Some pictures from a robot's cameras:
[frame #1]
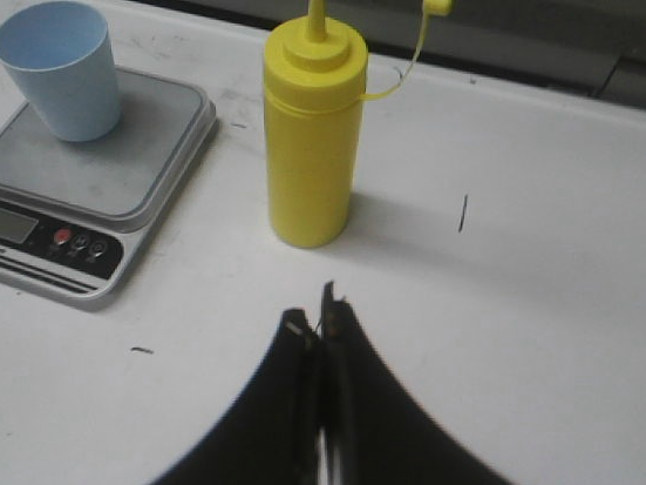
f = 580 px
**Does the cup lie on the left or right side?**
Left

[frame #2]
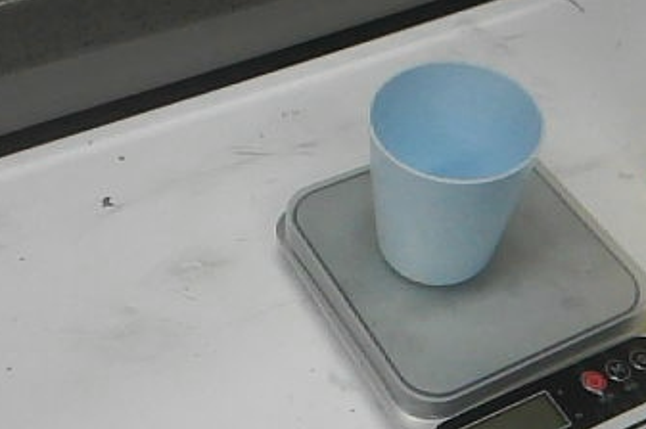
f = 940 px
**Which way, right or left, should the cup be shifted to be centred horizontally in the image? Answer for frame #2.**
Left

